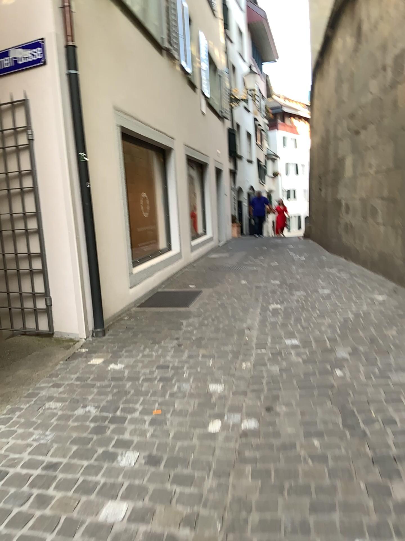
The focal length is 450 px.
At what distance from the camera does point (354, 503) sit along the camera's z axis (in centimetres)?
177

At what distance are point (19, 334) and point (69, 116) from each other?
2144 mm

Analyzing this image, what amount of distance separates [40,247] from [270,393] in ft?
8.23

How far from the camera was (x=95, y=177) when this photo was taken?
437cm

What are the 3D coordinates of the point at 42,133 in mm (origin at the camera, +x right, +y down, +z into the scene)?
(-1380, -1136, 3893)

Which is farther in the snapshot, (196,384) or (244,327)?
(244,327)

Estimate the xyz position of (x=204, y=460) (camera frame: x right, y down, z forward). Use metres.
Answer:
(0.01, 0.93, 2.14)

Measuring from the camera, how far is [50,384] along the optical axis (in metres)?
3.07

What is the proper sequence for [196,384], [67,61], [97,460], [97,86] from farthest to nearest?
[97,86], [67,61], [196,384], [97,460]

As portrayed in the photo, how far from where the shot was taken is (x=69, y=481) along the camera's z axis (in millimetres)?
1994

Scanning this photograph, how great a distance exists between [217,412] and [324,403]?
2.04 feet

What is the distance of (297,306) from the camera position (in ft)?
15.6

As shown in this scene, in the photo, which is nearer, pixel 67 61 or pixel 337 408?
pixel 337 408

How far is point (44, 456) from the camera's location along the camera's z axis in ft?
7.18

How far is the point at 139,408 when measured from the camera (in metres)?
2.67

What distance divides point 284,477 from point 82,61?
368cm

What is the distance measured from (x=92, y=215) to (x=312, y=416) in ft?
8.78

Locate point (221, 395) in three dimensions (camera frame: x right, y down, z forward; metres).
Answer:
(0.12, 0.82, 2.82)

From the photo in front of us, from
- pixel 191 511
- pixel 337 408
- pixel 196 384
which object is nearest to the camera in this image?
pixel 191 511

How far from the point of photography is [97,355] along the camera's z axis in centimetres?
366

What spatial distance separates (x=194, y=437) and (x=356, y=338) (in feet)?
6.00

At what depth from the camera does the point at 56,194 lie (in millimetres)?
3947

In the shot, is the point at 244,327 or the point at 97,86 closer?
the point at 244,327
